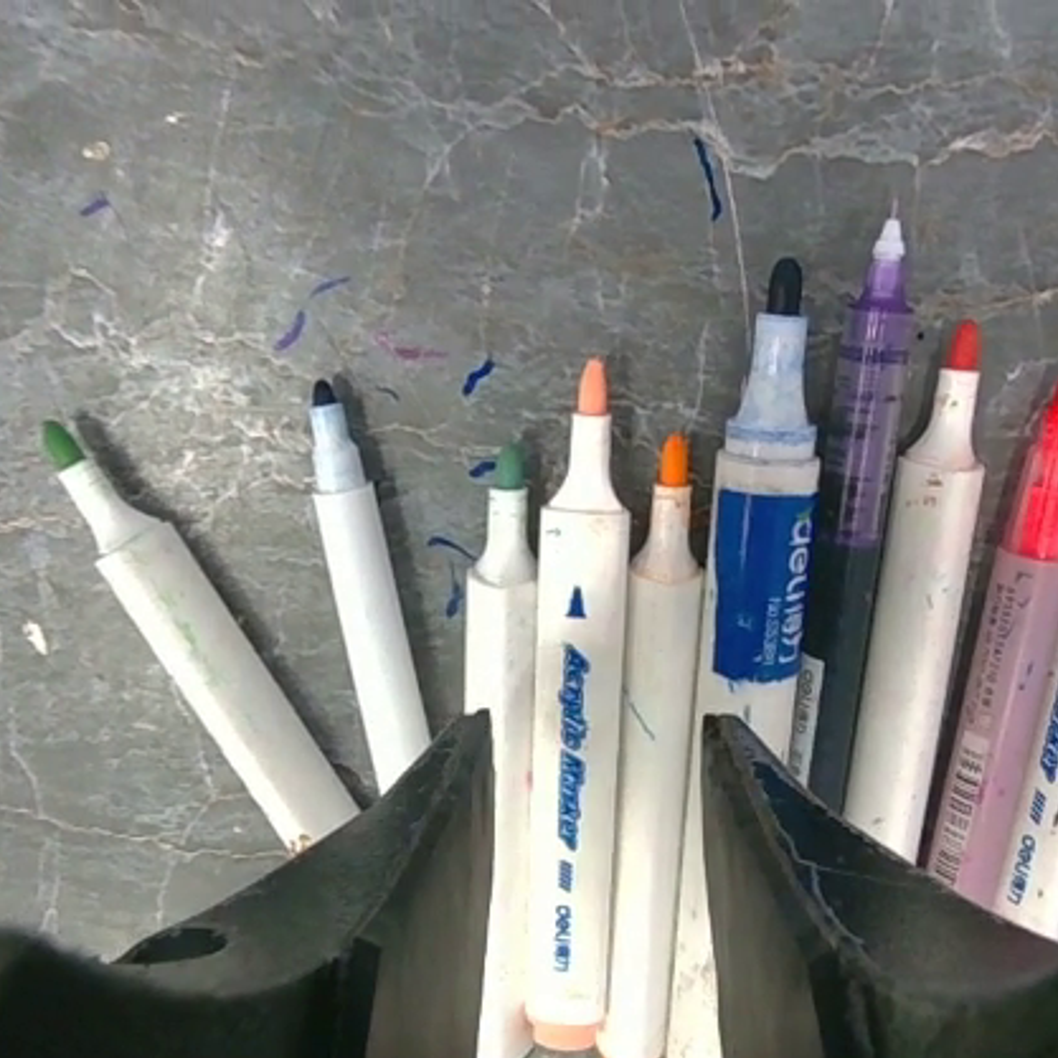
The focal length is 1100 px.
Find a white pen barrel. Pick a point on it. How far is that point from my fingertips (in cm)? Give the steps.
Where the fingertips would meet: at (599, 736), depth ≈ 15.0 cm
White pen barrel: at (156, 582), depth ≈ 16.2 cm
Ahead = object depth - fingertip depth = 16.2 - 15.0 = 1.2 cm
Right of the fingertips ≈ -6.6 cm
Down from the fingertips ≈ -2.1 cm
Total distance = √(ahead² + right² + down²) = √(1.2² + (-6.6)² + (-2.1)²) = 7.0 cm
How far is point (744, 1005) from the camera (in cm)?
10.0
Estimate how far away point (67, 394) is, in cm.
16.2
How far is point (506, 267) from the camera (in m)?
0.156
